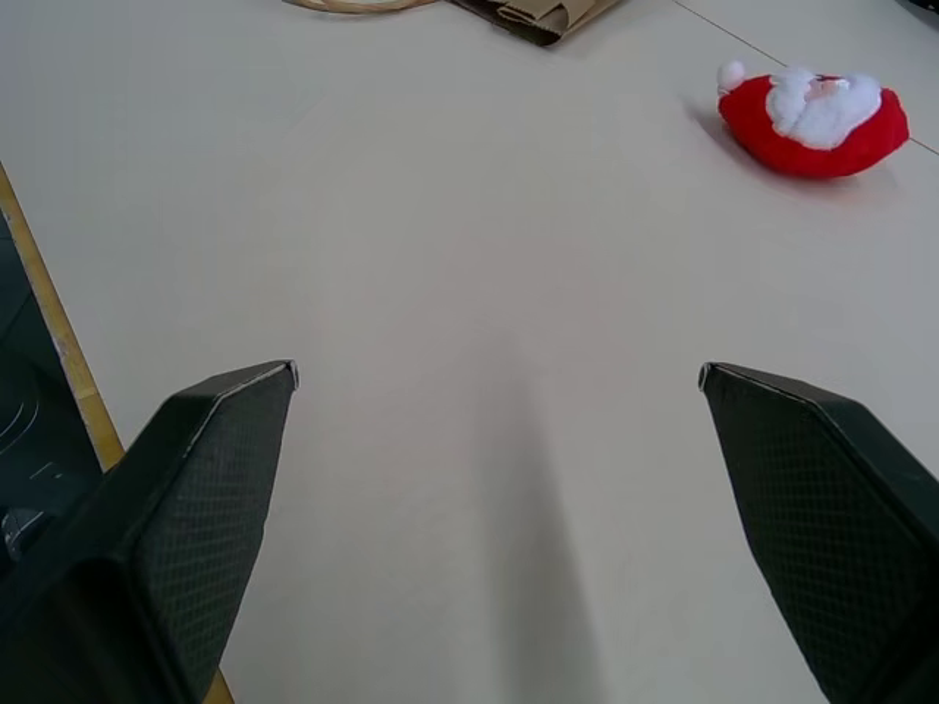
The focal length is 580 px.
width of the Santa toy in scene = 4.1cm.
depth reading for the Santa toy = 23.8cm.
